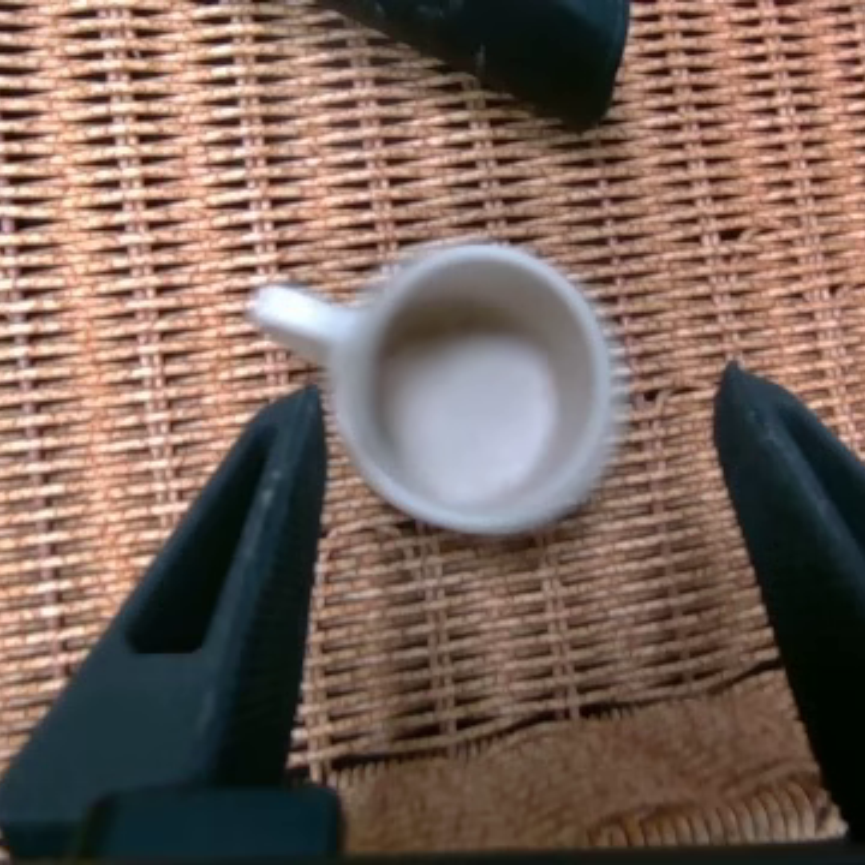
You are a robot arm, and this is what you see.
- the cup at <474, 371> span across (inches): 2.1
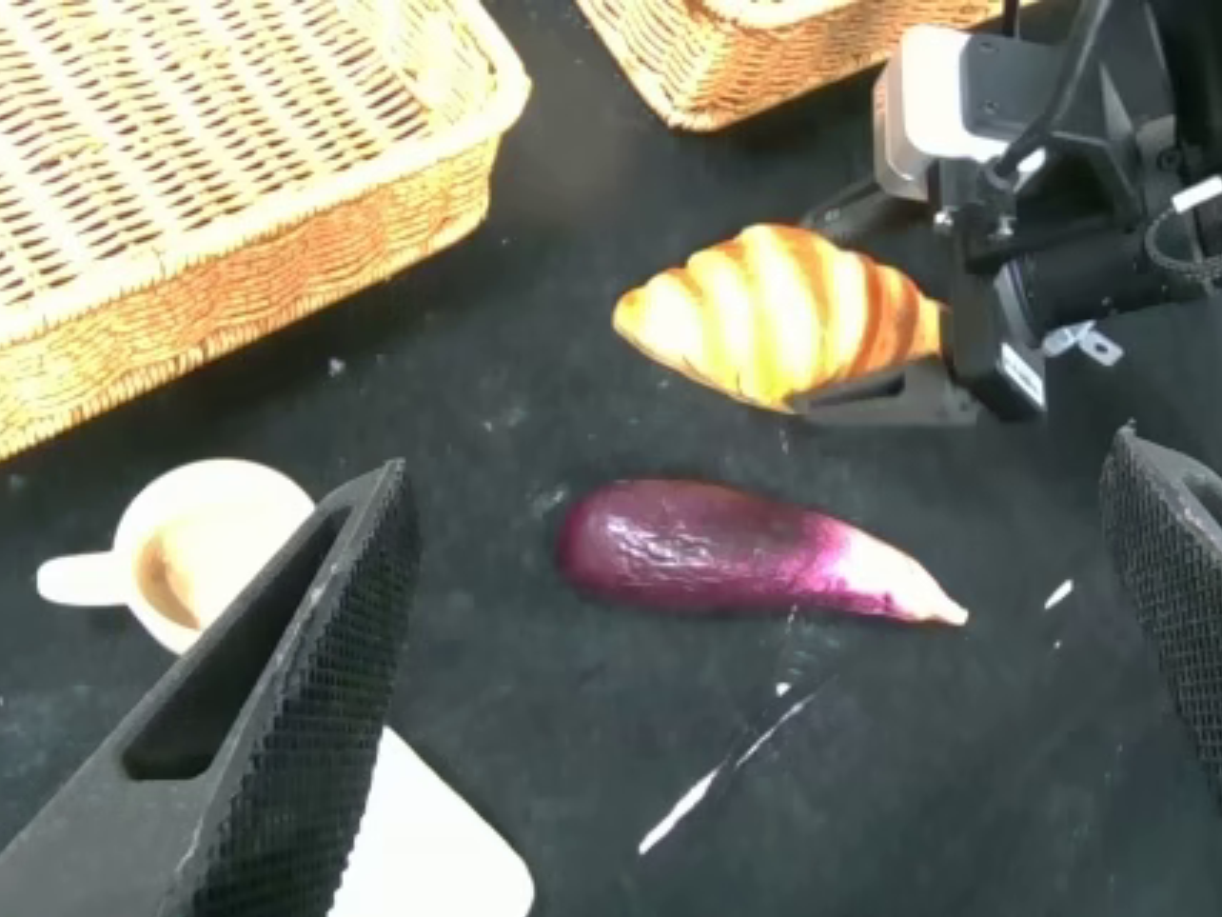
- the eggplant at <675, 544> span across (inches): 1.6
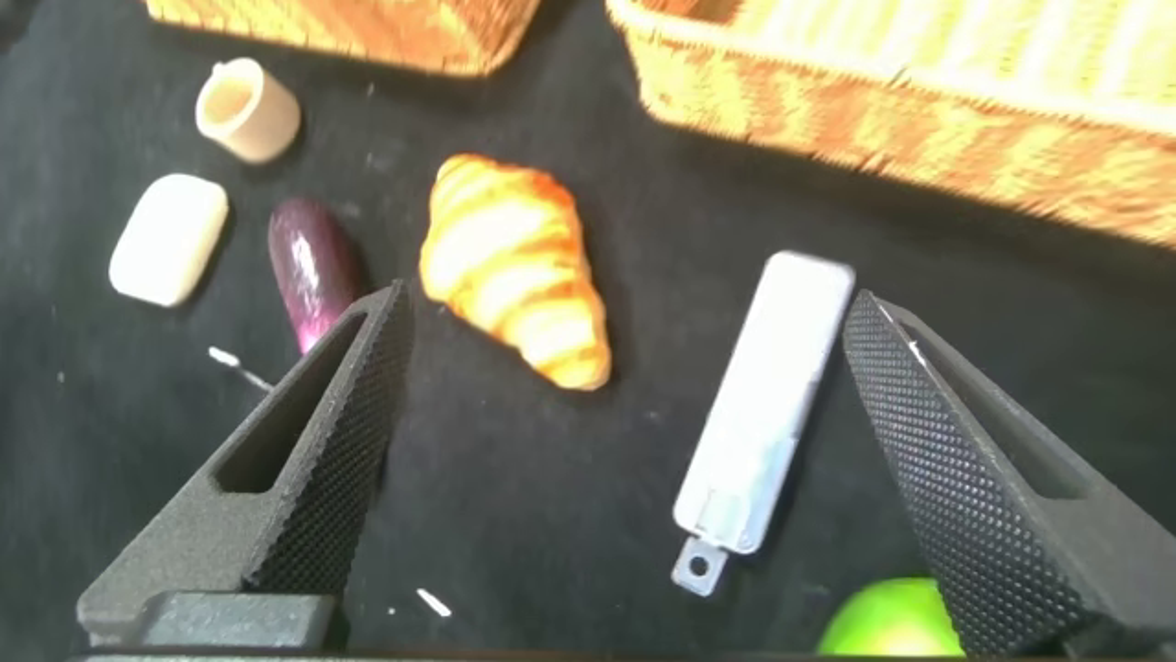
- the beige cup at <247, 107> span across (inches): 2.7
